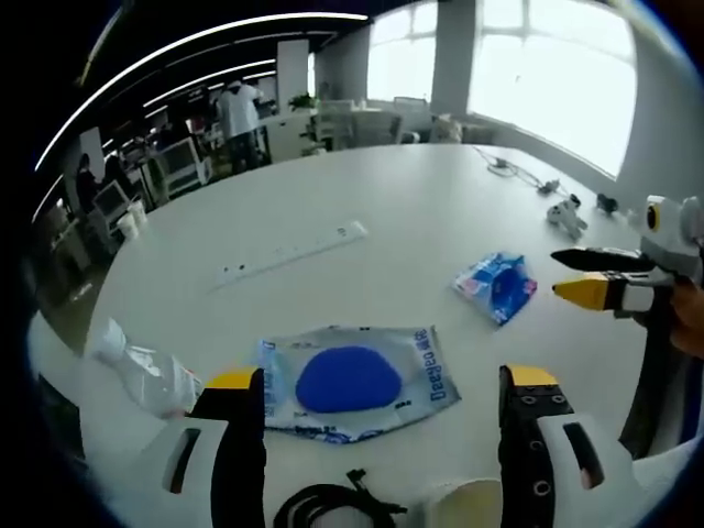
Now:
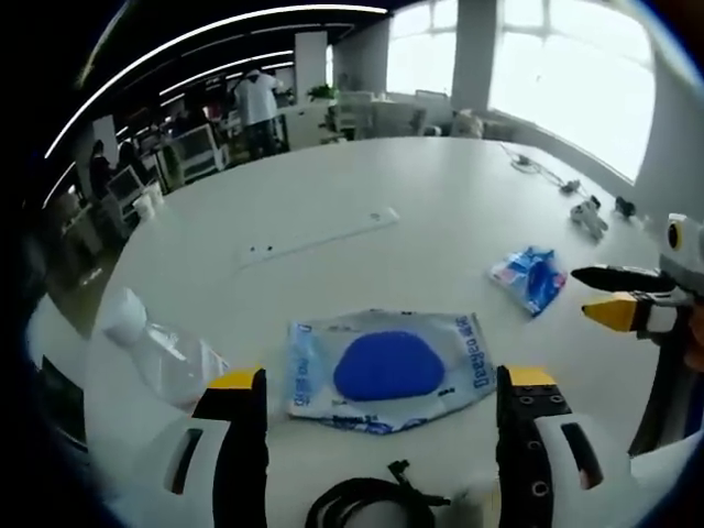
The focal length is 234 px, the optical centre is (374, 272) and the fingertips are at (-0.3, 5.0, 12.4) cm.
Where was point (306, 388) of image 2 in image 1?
[270, 400]
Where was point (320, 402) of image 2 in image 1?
[283, 413]
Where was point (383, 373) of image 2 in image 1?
[342, 386]
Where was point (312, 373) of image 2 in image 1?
[276, 387]
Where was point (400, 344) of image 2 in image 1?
[359, 359]
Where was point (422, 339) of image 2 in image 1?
[380, 353]
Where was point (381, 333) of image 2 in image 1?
[340, 349]
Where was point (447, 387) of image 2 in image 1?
[403, 400]
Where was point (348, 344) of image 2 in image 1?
[308, 360]
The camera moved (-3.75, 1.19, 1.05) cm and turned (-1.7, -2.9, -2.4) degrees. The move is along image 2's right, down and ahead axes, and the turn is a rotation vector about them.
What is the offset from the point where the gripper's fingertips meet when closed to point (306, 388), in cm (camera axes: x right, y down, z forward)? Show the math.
In image 1: (270, 400)
Lens distortion: too large to triangulate
Depth ≈ 20.0 cm
Right of the camera ≈ -6.7 cm
Down from the camera ≈ 11.3 cm
From the fingertips = (right, down, depth) - fingertips = (-6.7, 11.3, 20.0) - (-0.3, 5.0, 12.4) = (-6.4, 6.3, 7.6) cm
Would closing now pinch that exact spot? no
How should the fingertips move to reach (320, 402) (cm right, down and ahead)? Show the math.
In image 1: (283, 413)
Lens distortion: too large to triangulate
Depth ≈ 19.3 cm
Right of the camera ≈ -5.1 cm
Down from the camera ≈ 12.3 cm
From the fingertips = (right, down, depth) - fingertips = (-5.1, 12.3, 19.3) - (-0.3, 5.0, 12.4) = (-4.8, 7.3, 6.9) cm
Would closing now pinch that exact spot? no
